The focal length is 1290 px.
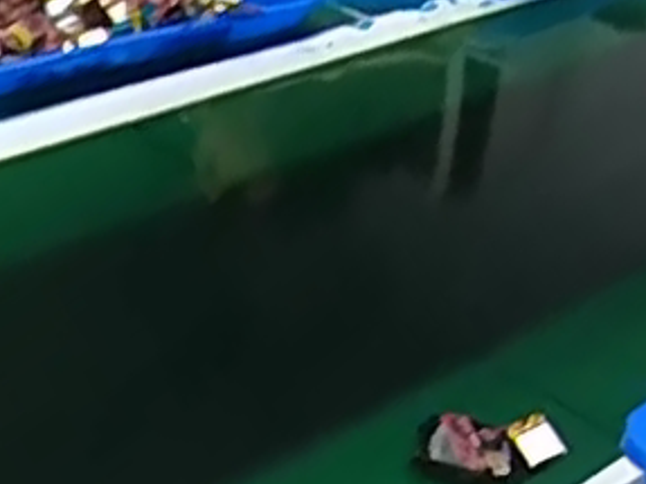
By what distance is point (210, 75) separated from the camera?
3.047 ft

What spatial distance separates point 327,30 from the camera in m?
1.00

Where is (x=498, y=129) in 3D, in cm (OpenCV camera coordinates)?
(35.2, -22.6, 259.7)

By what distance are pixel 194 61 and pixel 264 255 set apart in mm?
635

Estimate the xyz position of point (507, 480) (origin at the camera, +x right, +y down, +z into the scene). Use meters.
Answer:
(0.082, 0.106, 0.570)

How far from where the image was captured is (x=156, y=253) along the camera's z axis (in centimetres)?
144.5

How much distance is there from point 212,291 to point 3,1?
26.28 inches

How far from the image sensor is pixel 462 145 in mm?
2681

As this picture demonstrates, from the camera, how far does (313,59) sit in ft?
3.20

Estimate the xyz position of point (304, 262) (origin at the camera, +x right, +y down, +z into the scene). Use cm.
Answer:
(-2.3, 2.6, 162.3)

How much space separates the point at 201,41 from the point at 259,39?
65 mm

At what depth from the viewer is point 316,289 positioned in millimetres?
1640

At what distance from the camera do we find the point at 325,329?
1.63m

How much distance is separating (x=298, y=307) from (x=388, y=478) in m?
1.03

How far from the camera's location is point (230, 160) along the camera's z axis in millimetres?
1442

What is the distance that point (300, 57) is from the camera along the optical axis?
97.1 centimetres
